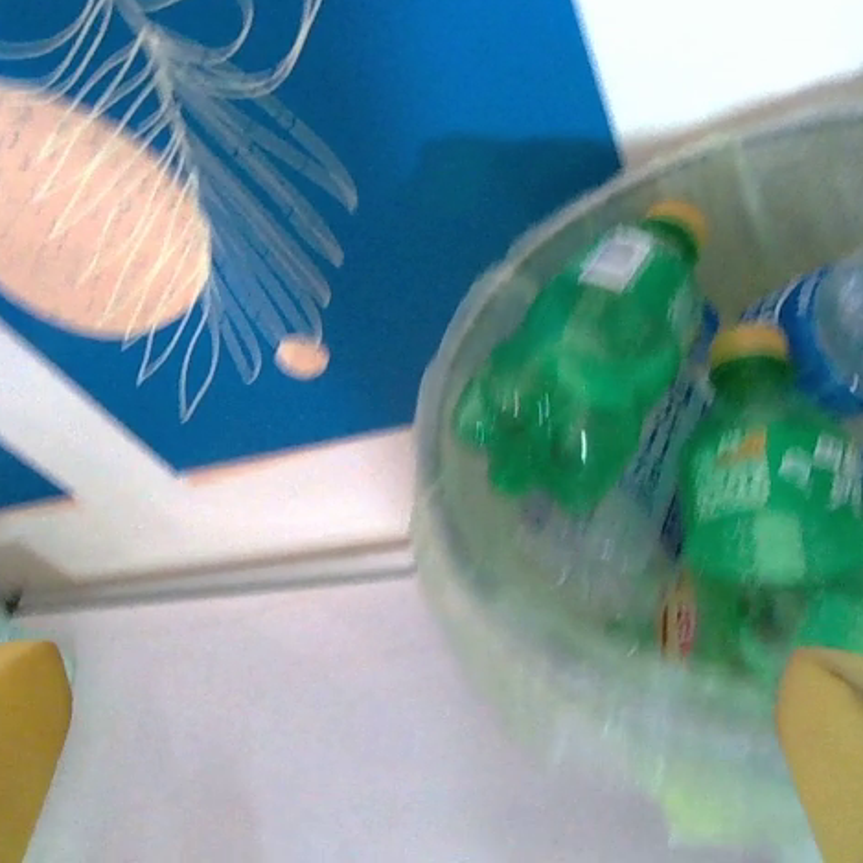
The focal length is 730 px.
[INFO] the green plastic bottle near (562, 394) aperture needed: 6 centimeters
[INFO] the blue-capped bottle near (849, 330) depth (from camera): 29 centimeters
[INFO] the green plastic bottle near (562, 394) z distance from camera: 25 centimeters
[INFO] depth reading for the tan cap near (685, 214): 32 centimeters
